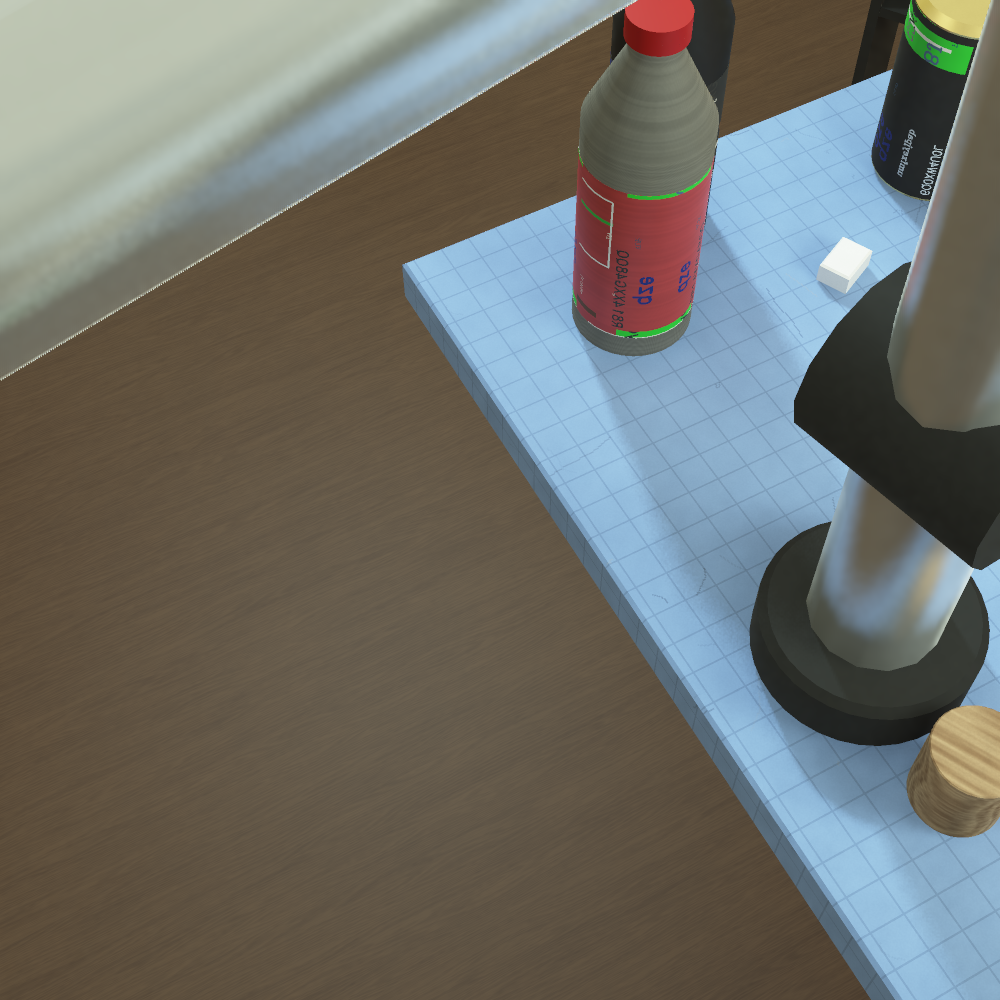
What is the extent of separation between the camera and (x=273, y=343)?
6.496ft

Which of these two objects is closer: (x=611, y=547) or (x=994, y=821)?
(x=994, y=821)

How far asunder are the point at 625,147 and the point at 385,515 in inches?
46.54

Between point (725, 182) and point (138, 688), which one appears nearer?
point (725, 182)

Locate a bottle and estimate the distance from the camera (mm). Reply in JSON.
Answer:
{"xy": [643, 186], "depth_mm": 688}

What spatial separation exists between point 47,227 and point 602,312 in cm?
56.1

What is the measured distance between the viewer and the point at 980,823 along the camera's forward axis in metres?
0.63

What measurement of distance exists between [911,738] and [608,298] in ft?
0.86

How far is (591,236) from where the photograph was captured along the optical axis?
733mm

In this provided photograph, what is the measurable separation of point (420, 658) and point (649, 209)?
3.540 ft

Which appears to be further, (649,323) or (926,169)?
(926,169)

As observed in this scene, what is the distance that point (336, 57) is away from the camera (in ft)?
0.75

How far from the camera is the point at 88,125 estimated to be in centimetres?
22.1

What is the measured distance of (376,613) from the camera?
175.1 centimetres

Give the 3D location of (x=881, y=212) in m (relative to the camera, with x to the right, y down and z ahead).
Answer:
(0.217, -0.164, 0.847)

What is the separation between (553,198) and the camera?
2.12 meters

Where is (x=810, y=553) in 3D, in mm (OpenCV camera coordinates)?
(142, 24, 681)

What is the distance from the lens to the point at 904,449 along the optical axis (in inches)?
20.33
